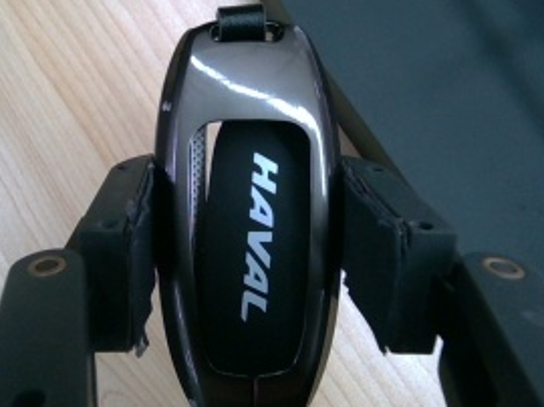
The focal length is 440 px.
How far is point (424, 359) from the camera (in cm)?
20.9
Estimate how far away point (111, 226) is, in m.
0.07
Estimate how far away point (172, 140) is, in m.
0.09
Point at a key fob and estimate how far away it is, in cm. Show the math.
Position in the image: (246, 216)
Edges: (160, 213), (331, 213)
Size in pixels = 331 - 160 = 171 px
Real size ≈ 3.5 cm
Distance = focal length × real size / size in pixels = 440 × 3.5 / 171 = 9.0 cm
